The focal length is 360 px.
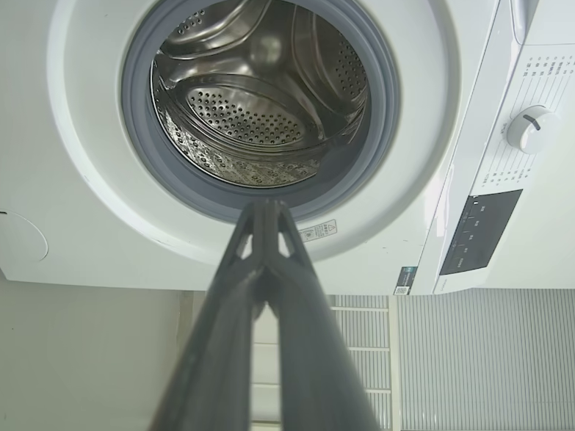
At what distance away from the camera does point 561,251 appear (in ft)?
2.042

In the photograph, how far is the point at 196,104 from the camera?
811 mm

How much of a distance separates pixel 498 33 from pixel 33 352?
967 millimetres

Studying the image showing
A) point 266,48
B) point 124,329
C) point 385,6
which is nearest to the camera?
point 385,6

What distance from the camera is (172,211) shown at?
533 mm

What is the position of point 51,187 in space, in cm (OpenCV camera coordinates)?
(-33.3, -3.9, 48.9)

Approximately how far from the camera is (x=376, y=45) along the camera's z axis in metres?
0.383

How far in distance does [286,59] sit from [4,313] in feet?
2.469

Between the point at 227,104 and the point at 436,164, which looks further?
the point at 227,104

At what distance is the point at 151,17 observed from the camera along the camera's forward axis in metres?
0.375

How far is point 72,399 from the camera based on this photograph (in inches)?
34.53

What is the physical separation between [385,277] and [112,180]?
1.431 ft

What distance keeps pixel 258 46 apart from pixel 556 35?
535 mm

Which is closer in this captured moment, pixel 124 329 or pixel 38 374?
pixel 38 374

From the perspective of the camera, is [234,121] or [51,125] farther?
[234,121]

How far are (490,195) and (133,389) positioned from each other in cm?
124.2

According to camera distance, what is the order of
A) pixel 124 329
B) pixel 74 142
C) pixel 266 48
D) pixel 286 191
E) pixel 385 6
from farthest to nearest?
1. pixel 124 329
2. pixel 266 48
3. pixel 286 191
4. pixel 74 142
5. pixel 385 6

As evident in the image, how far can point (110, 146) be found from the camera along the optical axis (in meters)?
0.465

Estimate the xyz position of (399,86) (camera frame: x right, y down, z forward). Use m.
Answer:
(0.131, -0.152, 0.418)

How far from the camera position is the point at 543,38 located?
14.89 inches

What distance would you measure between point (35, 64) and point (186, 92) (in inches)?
16.73

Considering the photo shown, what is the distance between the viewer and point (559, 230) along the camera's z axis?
1.937ft

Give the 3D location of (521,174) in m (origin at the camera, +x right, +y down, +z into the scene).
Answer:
(0.322, -0.057, 0.500)
